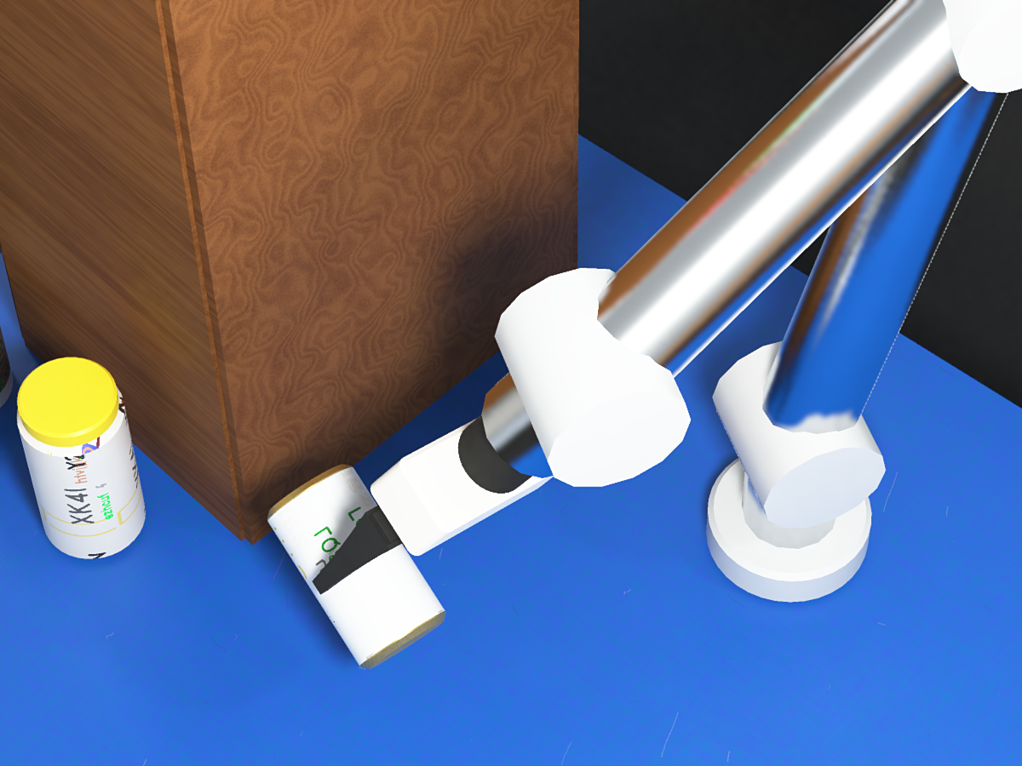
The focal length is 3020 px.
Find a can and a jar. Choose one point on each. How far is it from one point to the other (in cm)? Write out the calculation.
Can: pixel (370, 593), depth ≈ 193.6 cm
Jar: pixel (81, 457), depth ≈ 201.5 cm
Gap in the image plane ≈ 21.5 cm
Depth gap = 201.5 − 193.6 = 7.9 cm
Straight-line distance = √(gap in the image plane² + depth gap²) = √(21.5² + 7.9²) = 22.9 cm
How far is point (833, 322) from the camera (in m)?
1.895
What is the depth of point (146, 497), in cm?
215.2
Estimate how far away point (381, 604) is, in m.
1.935
